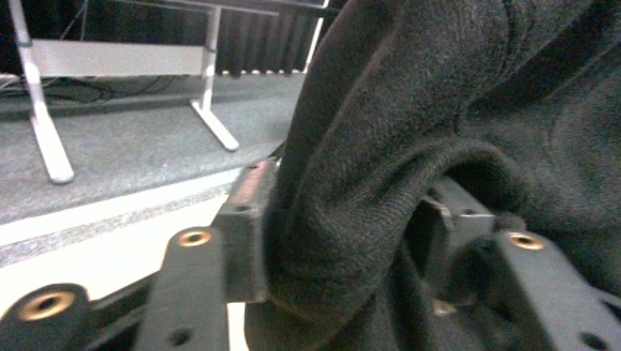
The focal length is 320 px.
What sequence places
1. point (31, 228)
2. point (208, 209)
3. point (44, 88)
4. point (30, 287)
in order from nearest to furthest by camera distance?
point (30, 287), point (208, 209), point (31, 228), point (44, 88)

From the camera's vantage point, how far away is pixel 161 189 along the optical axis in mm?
1335

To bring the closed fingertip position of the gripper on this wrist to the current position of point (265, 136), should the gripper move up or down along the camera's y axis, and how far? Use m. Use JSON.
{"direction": "up", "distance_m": 0.240}

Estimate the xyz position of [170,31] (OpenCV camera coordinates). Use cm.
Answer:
(-79.5, -82.3, 179.5)

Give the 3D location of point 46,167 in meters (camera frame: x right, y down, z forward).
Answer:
(-1.049, -0.034, 1.250)

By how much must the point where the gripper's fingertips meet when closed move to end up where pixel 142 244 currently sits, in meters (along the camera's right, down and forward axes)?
(-0.247, 0.090, 0.334)

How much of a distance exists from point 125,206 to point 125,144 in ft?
1.371

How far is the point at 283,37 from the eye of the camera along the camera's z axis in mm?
2401

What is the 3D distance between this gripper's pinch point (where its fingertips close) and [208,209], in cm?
46.1

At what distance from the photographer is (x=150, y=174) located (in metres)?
1.384

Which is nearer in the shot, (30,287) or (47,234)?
(30,287)

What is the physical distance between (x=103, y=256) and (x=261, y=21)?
213.3 centimetres

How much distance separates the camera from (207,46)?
63.67 inches

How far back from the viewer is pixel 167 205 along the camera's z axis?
1.279m

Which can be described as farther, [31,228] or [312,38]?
[312,38]

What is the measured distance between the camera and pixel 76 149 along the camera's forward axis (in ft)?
4.500

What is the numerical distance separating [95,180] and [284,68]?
174.9cm

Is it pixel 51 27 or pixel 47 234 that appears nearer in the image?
pixel 47 234

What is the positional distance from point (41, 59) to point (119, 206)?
684 mm

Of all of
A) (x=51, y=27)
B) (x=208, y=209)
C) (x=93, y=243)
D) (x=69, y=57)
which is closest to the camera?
(x=93, y=243)

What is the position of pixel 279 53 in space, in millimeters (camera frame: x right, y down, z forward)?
(-247, -958, 2477)

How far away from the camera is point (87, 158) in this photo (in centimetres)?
134.8

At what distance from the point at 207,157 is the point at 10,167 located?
73.6 cm

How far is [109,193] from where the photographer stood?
1.238 meters

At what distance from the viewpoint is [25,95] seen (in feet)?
5.075

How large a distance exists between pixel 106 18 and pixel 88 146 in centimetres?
67.2
